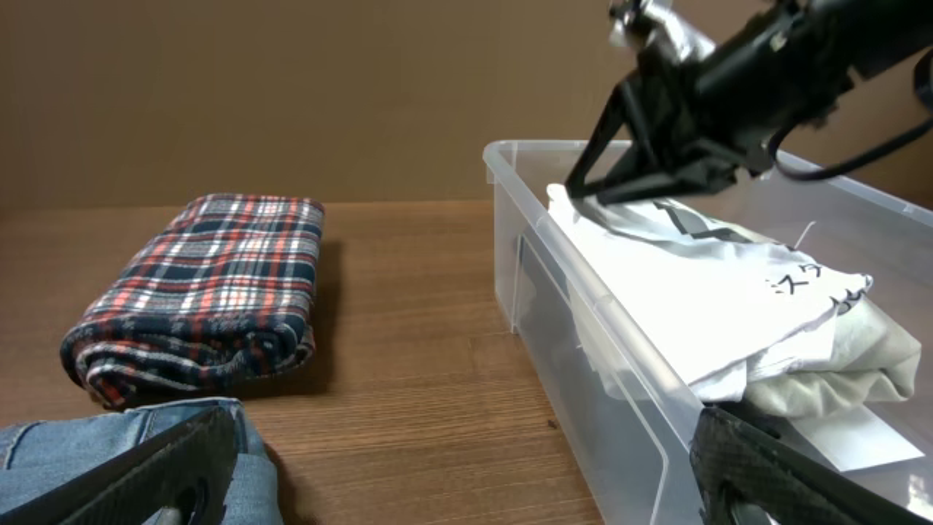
Prompt: So is the jeans at (x=88, y=438) left of the fingers, or right of them? Answer in JSON.
Response: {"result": "left"}

Prompt: how far ahead along the gripper direction is the jeans at (x=88, y=438)
Report lengths in metres. Answer in JSON.
Response: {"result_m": 0.08}

Prompt: Which vertical adjustment, up or down in the camera picture, aims the jaws straight at the jeans at (x=88, y=438)? Answer in JSON.
Response: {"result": "down"}

